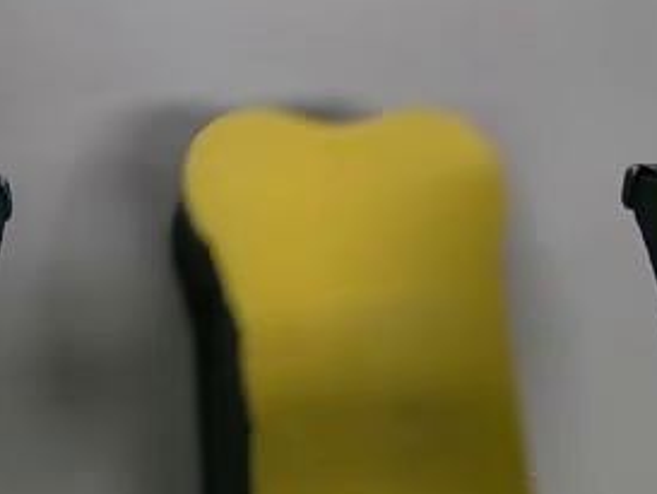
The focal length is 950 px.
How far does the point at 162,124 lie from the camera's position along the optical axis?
123 mm

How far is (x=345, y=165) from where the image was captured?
107mm

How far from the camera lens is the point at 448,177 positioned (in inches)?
4.36

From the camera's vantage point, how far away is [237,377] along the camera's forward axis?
0.328 ft

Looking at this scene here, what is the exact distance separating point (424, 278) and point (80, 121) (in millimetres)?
49

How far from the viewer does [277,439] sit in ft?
0.321

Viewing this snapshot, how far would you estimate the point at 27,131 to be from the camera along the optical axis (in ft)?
0.387

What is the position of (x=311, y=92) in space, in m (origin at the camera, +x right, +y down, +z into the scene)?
(-0.002, -0.021, 0.129)

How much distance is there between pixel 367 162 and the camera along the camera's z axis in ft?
0.356

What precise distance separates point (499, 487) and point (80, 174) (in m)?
0.061

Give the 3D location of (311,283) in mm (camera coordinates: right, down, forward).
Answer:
(-2, 4, 103)

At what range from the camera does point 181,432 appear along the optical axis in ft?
0.370

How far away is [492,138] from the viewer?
0.132 metres

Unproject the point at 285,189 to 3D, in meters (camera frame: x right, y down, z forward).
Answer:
(-0.005, -0.006, 0.104)

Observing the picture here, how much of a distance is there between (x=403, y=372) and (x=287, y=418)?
1.3 cm
